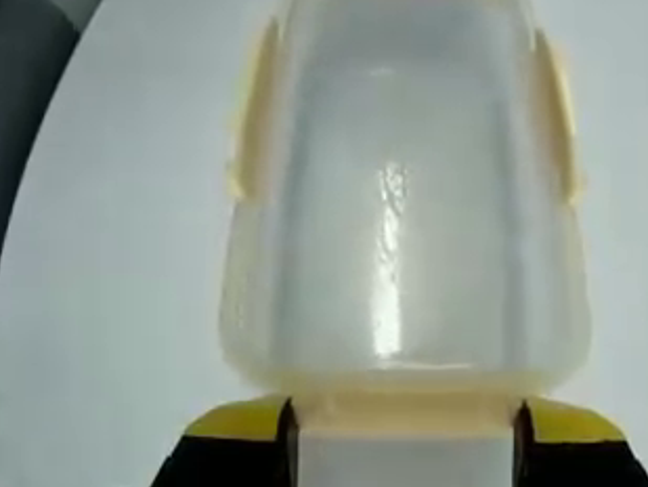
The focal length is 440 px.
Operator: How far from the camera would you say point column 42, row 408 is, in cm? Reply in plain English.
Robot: Point column 42, row 408 appears at a camera distance of 19.8 cm.
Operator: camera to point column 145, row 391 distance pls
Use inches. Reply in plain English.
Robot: In this image, the depth of point column 145, row 391 is roughly 7.7 in.
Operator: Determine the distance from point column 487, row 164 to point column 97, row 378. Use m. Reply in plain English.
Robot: The straight-line distance between point column 487, row 164 and point column 97, row 378 is 0.211 m.
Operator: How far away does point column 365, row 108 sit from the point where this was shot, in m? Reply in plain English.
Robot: From where the picture was taken, point column 365, row 108 is about 0.178 m away.
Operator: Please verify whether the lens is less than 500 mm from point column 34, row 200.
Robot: yes
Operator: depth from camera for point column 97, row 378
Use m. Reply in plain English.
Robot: In camera coordinates, point column 97, row 378 has a depth of 0.200 m.
